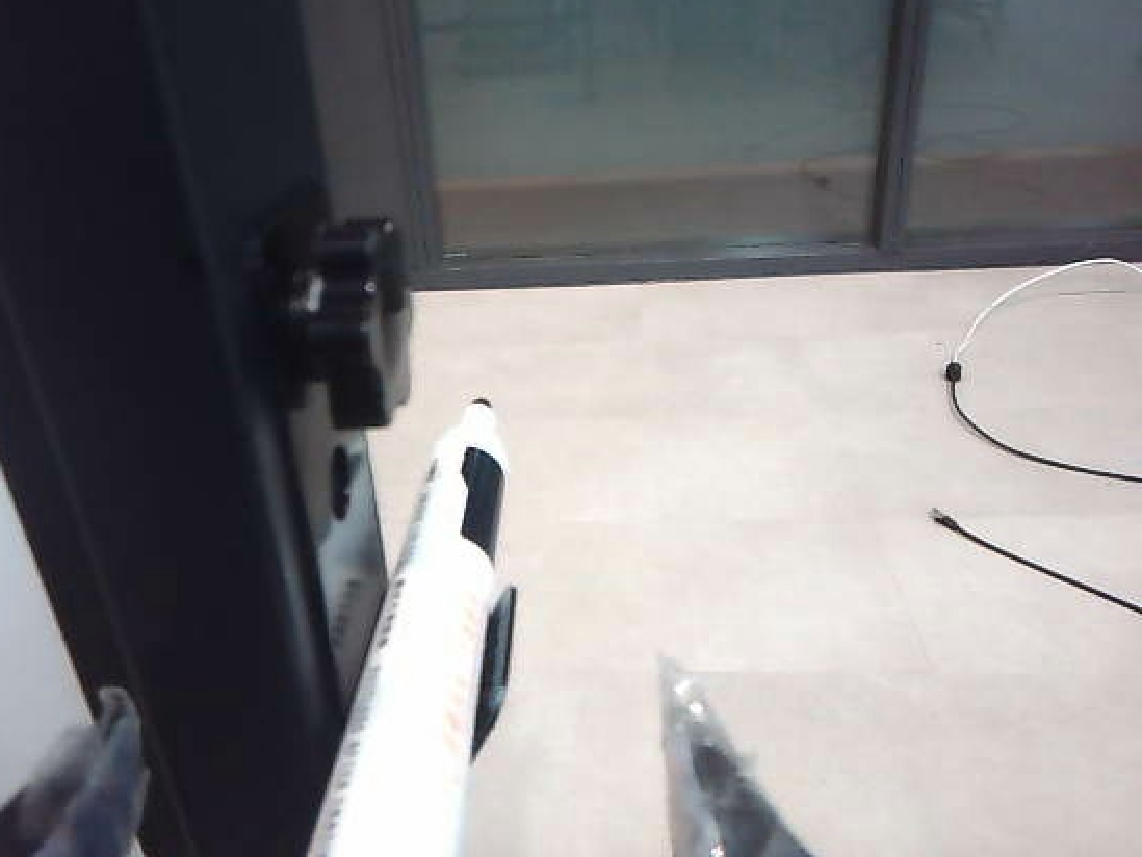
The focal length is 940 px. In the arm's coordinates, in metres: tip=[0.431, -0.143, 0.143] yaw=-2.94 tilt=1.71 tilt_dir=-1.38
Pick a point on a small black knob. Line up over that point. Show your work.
Small black knob: at (354, 296)
Spot straight below the gripper: (409, 789)
Gap right in the picture ≈ -0.002 m
Gap up in the picture ≈ 0.016 m
Picture right, in the arm's axes = (cos(yaw), sin(yaw)) = (cos(-2.94), sin(-2.94)) = (-0.980, -0.200)
Picture up, in the arm's axes = (-sin(yaw), cos(yaw)) = (0.200, -0.980)
Move = gap right × picture right + gap up × picture up = -0.002 × (-0.980, -0.200) + 0.016 × (0.200, -0.980) = (0.005, -0.015) m
Goal = tip + move = (0.431, -0.143) + (0.005, -0.015) = (0.436, -0.158) m
Distance to move = √(0.005² + (-0.015)²) = 0.016 m
Already lined up (within 0.02 m)? 0.016 < 0.02, so yes
